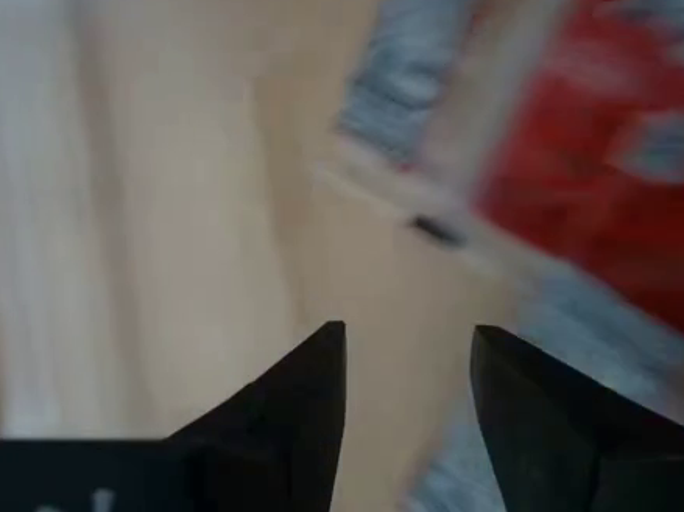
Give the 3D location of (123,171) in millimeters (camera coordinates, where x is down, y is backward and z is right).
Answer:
(-45, -276, -116)

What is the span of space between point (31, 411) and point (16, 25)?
0.261 meters

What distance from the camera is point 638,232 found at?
11.6 cm

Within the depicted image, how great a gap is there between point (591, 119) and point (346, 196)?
0.087 metres

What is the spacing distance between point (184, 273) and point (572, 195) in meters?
0.179

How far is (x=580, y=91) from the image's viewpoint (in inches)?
4.84

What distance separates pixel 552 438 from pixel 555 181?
0.262 ft

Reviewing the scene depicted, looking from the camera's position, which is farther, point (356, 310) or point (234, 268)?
point (234, 268)

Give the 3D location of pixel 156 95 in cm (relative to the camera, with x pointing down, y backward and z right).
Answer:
(-8.0, -25.7, -9.2)

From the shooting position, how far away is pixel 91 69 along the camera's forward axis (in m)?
0.295

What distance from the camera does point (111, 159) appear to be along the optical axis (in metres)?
0.284

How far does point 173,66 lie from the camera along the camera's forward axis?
0.248 m

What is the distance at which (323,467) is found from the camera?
0.077m

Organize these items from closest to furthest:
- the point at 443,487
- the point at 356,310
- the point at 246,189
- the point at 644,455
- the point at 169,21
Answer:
1. the point at 644,455
2. the point at 443,487
3. the point at 356,310
4. the point at 246,189
5. the point at 169,21

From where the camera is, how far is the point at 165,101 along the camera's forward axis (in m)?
0.252

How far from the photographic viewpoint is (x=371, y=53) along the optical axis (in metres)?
0.172

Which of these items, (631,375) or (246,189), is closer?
(631,375)

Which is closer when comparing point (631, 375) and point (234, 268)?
point (631, 375)

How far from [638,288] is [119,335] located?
252 mm

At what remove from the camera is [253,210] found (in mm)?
214

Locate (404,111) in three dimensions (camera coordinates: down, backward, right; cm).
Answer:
(-4.6, -16.1, 2.0)

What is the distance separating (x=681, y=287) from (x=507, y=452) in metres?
0.062

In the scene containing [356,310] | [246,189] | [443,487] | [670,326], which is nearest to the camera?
[670,326]
